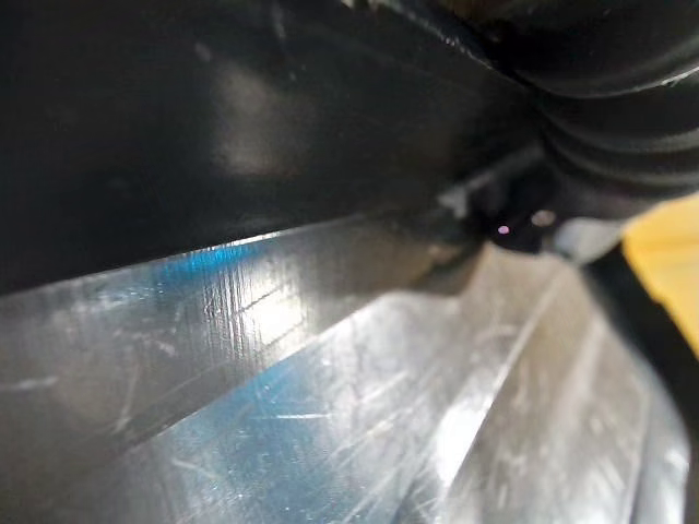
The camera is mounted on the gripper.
Find the distance between the point at (82, 499) and the camera. Answer in a sentence.
Answer: From the lens, the point at (82, 499) is about 4.3 centimeters away.
Let me know whether the point at (257, 213) is farther from the camera than 3.6 centimeters. Answer yes or no.
Answer: yes
Find the depth of the point at (199, 73). Answer in a sentence.
Answer: In camera coordinates, the point at (199, 73) has a depth of 3.8 centimeters.
Depth to the point at (72, 400), please. Answer in a sentence.
Answer: The camera is separated from the point at (72, 400) by 4.6 centimeters.
How far does the point at (333, 295) sit from the point at (199, 73)? Answer in a sentence.
Answer: The vector from the point at (199, 73) to the point at (333, 295) has a length of 5.1 centimeters.
What's the depth of the point at (333, 295) in this frame? Answer in a sentence.
Answer: The camera is separated from the point at (333, 295) by 7.8 centimeters.
Tell me how far into the scene the point at (116, 52) sits, measured from the camera. Answer in a sentence.
Answer: The point at (116, 52) sits 3.3 centimeters from the camera.
What is the depth value of the point at (599, 30)? Answer in a sentence.
Answer: Along the camera's viewing axis, the point at (599, 30) is 4.5 centimeters out.
